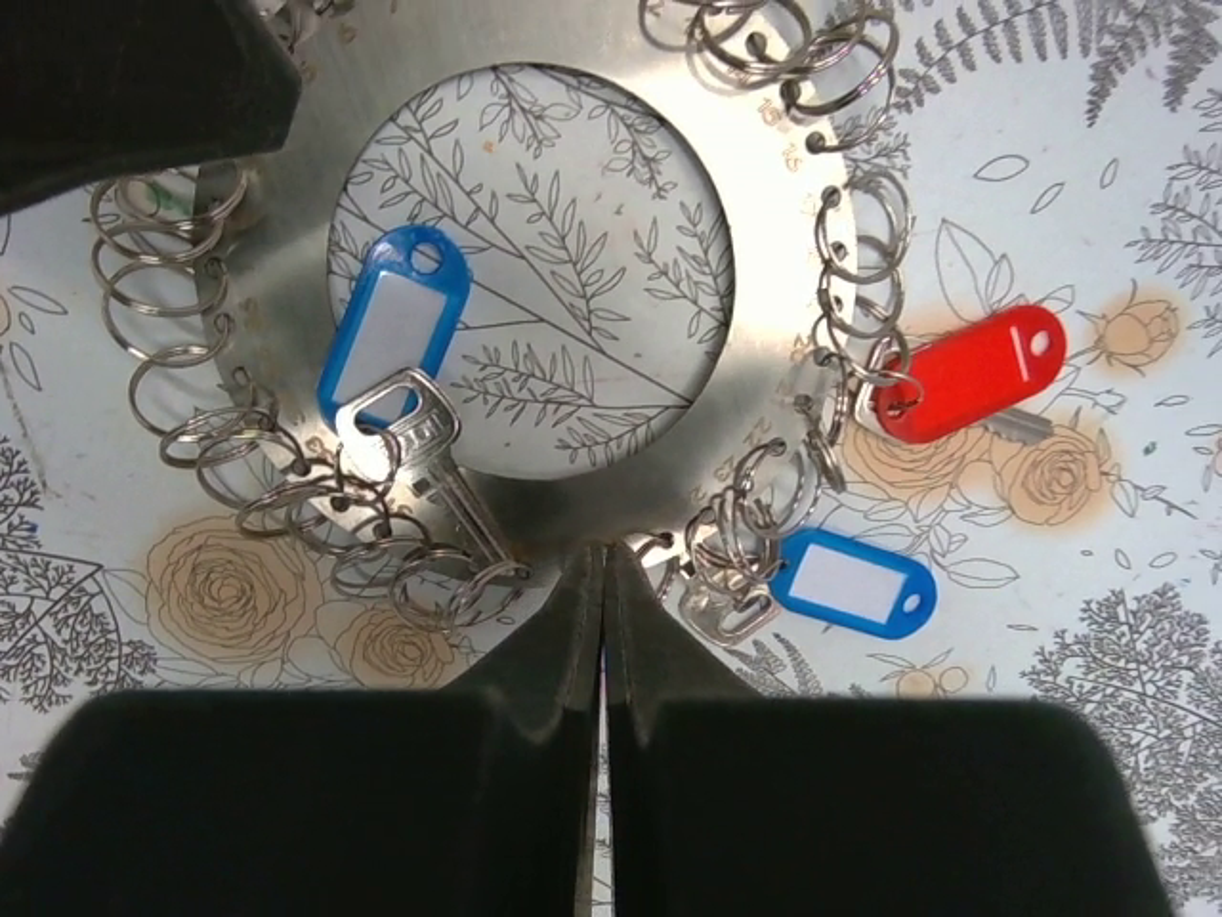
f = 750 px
To help someone find the red tag at (965, 373), should I tell them to look right of the blue-tagged key at (392, 344) in the image?
1. no
2. yes
2.
Should the operator aim the camera further right or left to frame the red tag at (965, 373) in the middle?
1. right
2. left
1.
